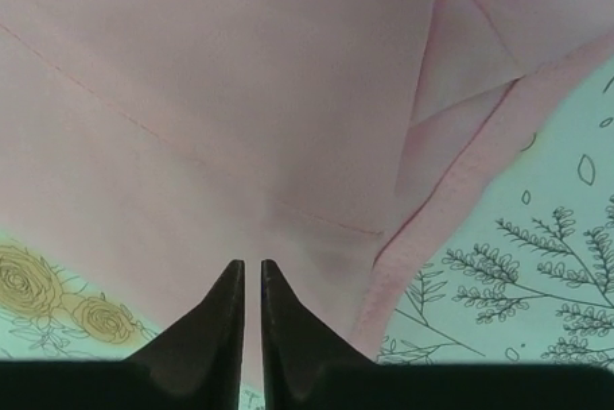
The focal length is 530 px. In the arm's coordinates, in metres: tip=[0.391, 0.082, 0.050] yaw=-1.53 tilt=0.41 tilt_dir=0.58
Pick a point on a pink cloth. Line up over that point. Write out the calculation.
Pink cloth: at (170, 76)
Where the gripper would land: (273, 213)
Offset right in the image: about -0.032 m
Offset up in the image: about 0.044 m
Image right, in the arm's axes = (cos(yaw), sin(yaw)) = (cos(-1.53), sin(-1.53)) = (0.041, -0.999)
Image up, in the arm's axes = (-sin(yaw), cos(yaw)) = (0.999, 0.041)
Move = offset right * image right + offset up * image up = -0.032 * (0.041, -0.999) + 0.044 * (0.999, 0.041) = (0.043, 0.034) m
Goal = tip + move = (0.391, 0.082) + (0.043, 0.034) = (0.434, 0.116) m
Distance to move = sqrt(0.043^2 + 0.034^2) = 0.055 m
Lined up before the move (within 0.02 m)? 0.055 >= 0.02, so no
